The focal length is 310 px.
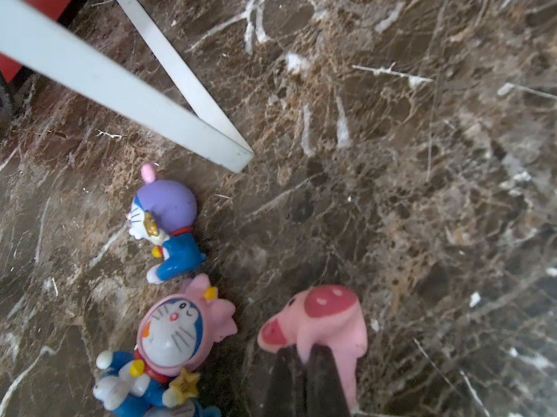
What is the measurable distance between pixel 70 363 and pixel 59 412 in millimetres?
23

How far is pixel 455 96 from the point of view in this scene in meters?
0.112

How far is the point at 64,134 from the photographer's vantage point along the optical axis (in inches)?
9.28

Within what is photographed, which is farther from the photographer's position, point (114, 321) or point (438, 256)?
point (114, 321)

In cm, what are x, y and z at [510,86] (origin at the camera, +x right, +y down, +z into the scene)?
(8.4, -4.1, 10.3)

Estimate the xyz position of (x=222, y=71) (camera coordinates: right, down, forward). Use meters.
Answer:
(-0.030, -0.072, 0.172)

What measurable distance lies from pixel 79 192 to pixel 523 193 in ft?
0.786

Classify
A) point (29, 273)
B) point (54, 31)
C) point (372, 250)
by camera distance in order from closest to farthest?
point (54, 31), point (372, 250), point (29, 273)

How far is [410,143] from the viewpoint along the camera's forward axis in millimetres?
118

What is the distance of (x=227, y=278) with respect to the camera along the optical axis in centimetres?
14.9

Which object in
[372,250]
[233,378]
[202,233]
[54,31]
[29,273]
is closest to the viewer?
[54,31]

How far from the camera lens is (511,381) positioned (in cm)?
9.4

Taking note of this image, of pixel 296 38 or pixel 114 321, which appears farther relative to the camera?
pixel 114 321

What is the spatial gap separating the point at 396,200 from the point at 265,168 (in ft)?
0.202

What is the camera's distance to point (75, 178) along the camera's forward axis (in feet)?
0.721

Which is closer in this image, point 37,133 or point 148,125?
point 148,125

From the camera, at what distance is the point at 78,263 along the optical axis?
202 millimetres

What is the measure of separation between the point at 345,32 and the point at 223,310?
0.421 feet

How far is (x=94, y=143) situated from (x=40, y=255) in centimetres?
7.8

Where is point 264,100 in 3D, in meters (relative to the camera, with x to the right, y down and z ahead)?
(-0.007, -0.051, 0.155)

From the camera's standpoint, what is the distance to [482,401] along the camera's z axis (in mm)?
97

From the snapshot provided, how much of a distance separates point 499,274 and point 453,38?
85mm

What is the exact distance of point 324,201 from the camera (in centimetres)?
13.1
